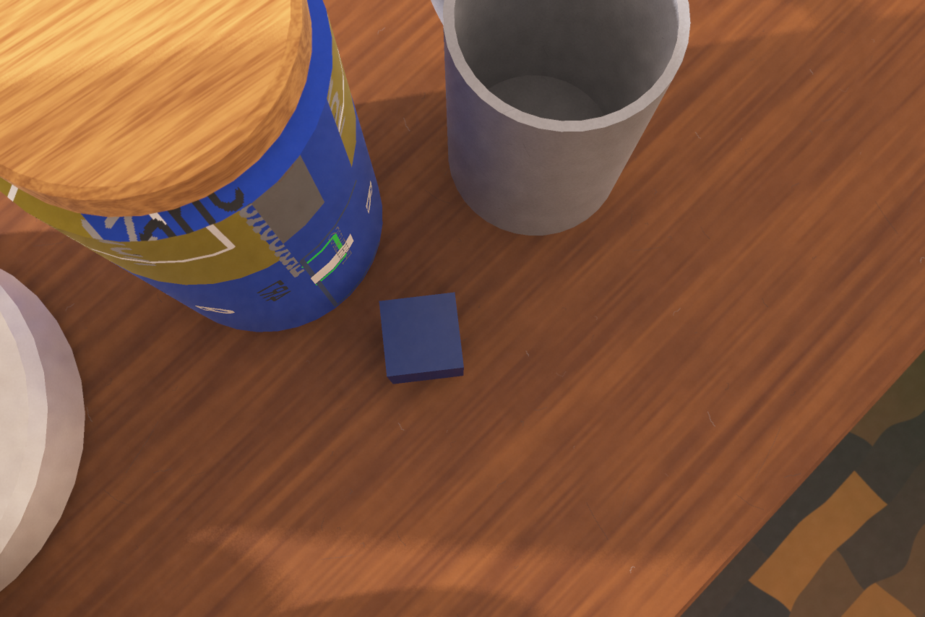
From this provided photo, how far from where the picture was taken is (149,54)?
0.164 metres

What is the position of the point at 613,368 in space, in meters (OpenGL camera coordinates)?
(0.055, -0.022, -0.301)

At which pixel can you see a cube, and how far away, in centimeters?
[421, 338], 27.7 centimeters

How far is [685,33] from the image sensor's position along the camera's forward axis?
219mm

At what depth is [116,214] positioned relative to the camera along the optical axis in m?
0.170

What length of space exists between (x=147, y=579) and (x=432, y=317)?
5.34 inches

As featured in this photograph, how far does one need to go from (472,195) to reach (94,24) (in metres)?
0.153

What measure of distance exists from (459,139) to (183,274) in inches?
3.90

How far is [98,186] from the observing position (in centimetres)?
15.9

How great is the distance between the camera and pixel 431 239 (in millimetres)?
310

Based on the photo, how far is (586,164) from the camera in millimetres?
240

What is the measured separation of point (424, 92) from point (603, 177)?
9.4cm

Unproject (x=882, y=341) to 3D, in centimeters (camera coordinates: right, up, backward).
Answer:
(15.5, -1.2, -30.3)

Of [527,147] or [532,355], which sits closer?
[527,147]

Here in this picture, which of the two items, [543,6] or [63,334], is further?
[63,334]

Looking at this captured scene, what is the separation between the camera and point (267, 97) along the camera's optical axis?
16.3 cm

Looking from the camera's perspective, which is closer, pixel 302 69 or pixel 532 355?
pixel 302 69

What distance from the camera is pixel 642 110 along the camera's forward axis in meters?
0.216
